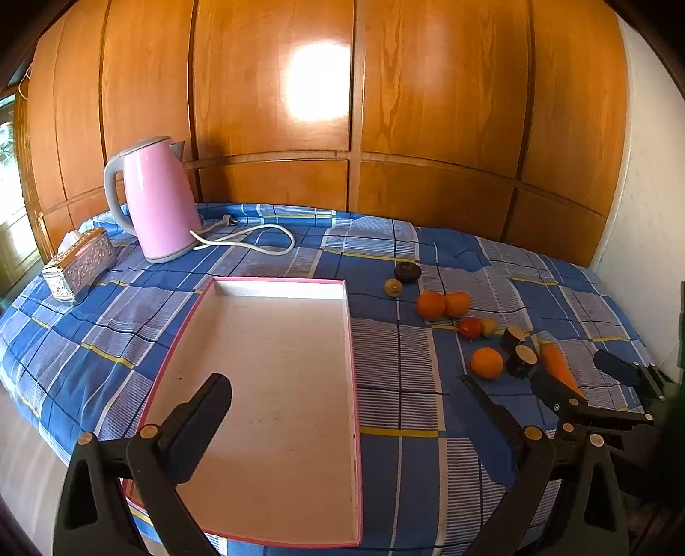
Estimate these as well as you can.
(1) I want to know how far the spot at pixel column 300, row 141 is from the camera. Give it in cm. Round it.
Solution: I'd say 48 centimetres.
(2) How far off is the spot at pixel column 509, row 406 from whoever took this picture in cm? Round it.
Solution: I'd estimate 23 centimetres.
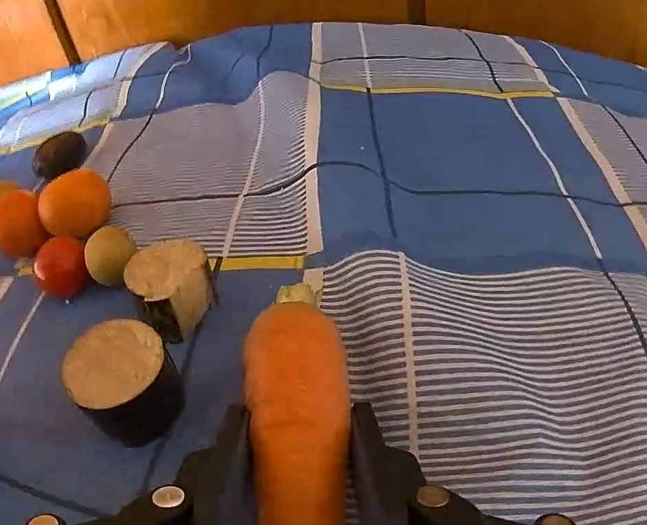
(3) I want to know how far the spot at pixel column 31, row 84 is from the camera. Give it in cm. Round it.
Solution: I'd say 40 centimetres.
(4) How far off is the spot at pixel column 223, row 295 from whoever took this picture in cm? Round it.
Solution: I'd estimate 16 centimetres.
